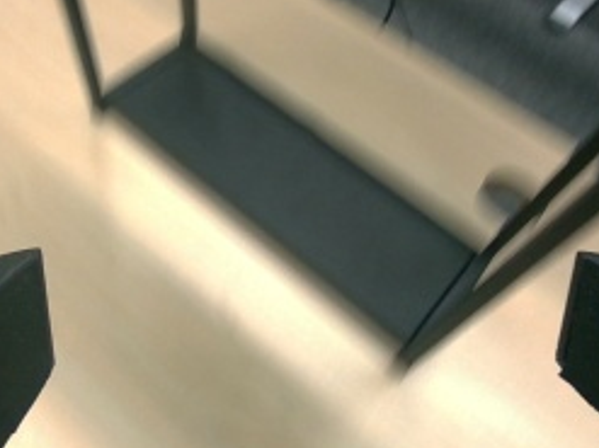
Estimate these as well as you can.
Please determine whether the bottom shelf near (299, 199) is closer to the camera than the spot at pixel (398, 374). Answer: no
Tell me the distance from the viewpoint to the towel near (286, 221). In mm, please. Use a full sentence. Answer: I can't spot any towel.
